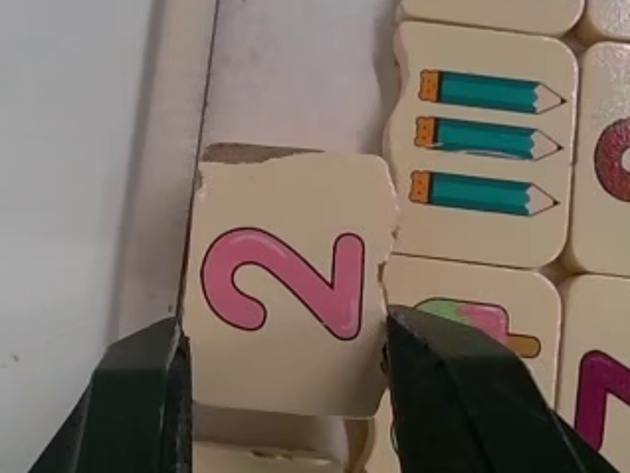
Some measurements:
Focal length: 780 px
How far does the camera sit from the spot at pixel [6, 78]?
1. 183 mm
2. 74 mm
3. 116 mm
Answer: 3.
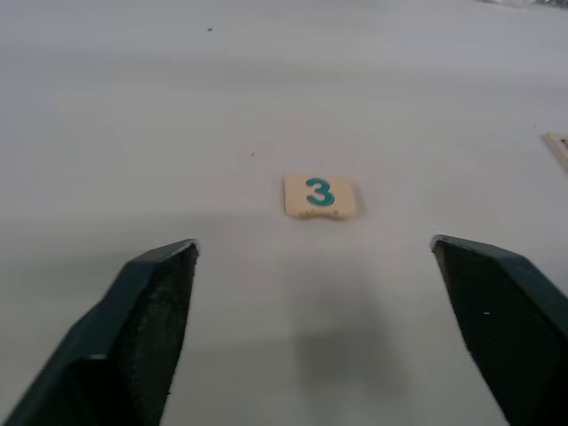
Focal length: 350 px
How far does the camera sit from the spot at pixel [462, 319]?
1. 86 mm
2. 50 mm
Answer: 1.
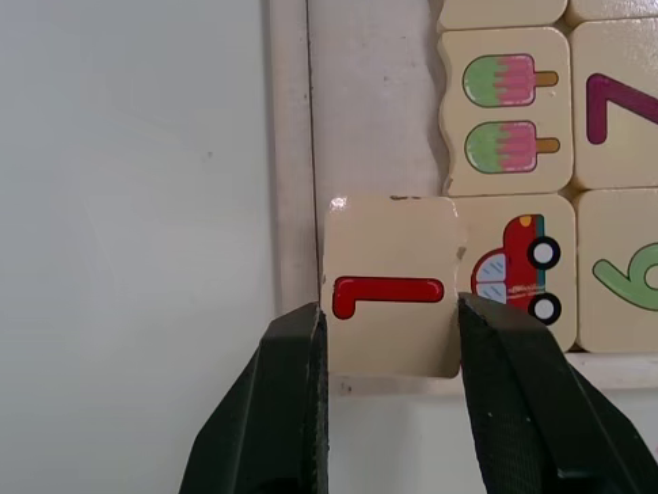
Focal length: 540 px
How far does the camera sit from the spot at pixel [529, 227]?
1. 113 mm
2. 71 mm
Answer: 1.
